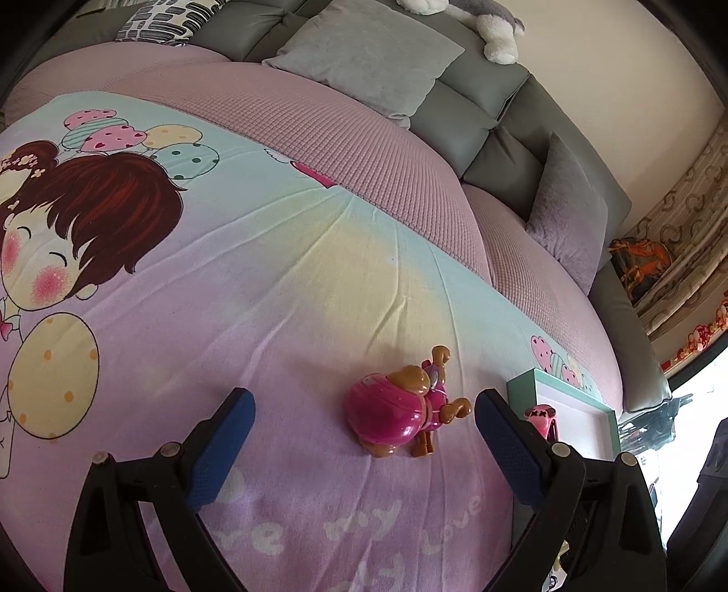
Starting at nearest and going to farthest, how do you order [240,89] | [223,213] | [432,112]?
1. [223,213]
2. [240,89]
3. [432,112]

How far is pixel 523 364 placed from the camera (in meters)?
0.256

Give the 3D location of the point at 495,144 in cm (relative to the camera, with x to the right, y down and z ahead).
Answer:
(42.1, -53.6, 69.5)

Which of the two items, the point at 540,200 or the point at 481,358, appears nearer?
the point at 481,358

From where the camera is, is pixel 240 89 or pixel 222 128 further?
pixel 240 89

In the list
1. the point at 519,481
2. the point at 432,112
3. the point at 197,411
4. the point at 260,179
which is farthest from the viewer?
the point at 432,112

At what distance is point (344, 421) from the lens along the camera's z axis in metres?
0.134

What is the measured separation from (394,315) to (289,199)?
11.9 centimetres

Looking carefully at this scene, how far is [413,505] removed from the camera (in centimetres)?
12.5

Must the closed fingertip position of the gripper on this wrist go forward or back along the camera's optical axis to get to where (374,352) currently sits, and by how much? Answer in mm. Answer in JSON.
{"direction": "forward", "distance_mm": 36}

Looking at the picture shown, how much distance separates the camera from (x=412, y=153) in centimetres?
46.4

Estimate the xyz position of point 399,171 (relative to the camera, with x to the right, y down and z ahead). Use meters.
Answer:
(0.051, -0.201, 0.357)

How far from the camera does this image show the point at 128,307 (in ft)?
0.327

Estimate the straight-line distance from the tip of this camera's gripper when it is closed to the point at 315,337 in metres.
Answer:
0.039

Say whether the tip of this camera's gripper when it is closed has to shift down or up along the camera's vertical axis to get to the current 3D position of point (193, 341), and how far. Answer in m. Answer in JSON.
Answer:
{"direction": "up", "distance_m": 0.022}

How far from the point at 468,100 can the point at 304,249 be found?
85.4cm

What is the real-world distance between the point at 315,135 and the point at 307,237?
219 mm

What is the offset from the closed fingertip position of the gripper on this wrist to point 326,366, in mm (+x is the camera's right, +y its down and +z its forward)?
(-19, -7, 14)

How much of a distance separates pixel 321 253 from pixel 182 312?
100 mm

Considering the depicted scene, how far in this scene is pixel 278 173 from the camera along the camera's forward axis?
8.41 inches

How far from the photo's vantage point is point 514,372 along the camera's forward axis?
238 millimetres

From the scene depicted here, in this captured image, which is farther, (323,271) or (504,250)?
(504,250)

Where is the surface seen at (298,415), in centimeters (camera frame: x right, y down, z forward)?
(-3.0, 4.8, 12.3)

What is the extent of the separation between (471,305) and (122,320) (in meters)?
0.272

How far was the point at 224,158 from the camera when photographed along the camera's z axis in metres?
0.187

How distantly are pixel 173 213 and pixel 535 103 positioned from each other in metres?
1.087

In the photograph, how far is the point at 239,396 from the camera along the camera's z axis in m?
0.100
